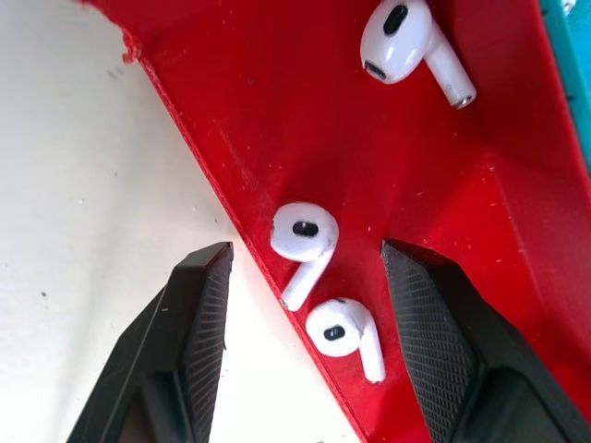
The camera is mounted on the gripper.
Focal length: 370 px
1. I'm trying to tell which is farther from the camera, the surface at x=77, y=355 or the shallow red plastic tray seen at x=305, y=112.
the surface at x=77, y=355
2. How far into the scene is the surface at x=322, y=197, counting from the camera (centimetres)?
10.7 centimetres
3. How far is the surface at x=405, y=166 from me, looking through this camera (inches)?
4.1 inches
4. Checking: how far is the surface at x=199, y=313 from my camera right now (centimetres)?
6.9 centimetres
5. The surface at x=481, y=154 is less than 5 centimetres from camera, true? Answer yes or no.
no
